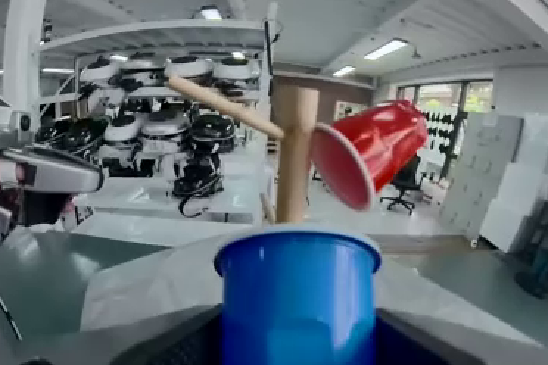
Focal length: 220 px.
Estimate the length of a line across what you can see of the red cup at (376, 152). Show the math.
True span ≈ 5.2 cm
Opposite edges: (339, 120), (398, 171)
Apparent span = sqrt((398 - 339)^2 + (171 - 120)^2) = 78 px
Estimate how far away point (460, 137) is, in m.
3.714
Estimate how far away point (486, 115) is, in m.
2.415
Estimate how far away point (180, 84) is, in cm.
10.4
